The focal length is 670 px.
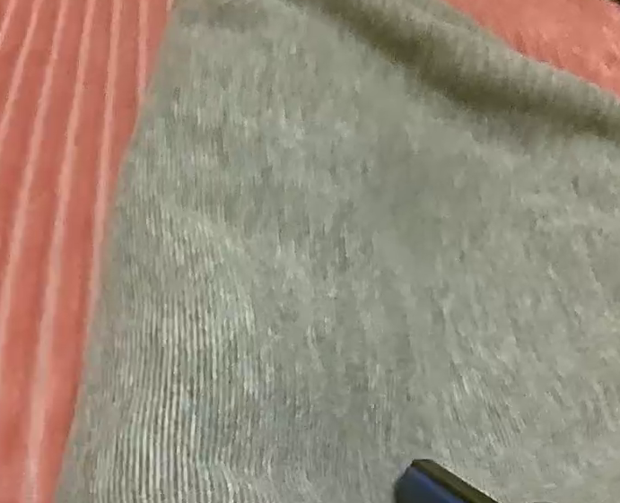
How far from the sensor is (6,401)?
15.3 centimetres

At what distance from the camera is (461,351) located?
0.177 metres

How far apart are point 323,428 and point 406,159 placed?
0.324 feet

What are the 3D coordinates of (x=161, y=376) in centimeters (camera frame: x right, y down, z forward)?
(-2.9, 2.5, 13.0)

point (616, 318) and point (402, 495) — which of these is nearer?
point (402, 495)

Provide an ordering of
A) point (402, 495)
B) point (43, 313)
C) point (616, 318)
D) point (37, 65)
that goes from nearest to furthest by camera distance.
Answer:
1. point (402, 495)
2. point (43, 313)
3. point (616, 318)
4. point (37, 65)

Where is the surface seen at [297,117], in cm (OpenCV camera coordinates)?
(-0.3, -3.9, 19.3)

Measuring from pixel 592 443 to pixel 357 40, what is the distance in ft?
0.510

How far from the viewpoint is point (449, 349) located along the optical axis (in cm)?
17.5

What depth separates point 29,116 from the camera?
0.223 metres

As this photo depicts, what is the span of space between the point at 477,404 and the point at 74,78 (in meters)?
0.188

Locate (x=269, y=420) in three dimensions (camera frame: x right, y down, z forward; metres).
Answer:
(-0.008, 0.035, 0.134)

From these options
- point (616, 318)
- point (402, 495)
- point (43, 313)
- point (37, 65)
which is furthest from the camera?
point (37, 65)

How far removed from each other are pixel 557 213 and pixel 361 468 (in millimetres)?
126

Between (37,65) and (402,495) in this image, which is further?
(37,65)

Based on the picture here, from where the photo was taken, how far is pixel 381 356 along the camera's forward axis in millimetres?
163

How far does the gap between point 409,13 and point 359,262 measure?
113 mm

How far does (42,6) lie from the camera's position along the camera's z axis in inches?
10.73

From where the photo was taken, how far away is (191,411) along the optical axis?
0.418 ft

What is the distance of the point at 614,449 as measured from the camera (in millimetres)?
176

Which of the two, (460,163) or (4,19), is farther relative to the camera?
(4,19)

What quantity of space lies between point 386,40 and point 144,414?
6.63 inches

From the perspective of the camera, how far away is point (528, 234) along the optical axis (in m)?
0.213
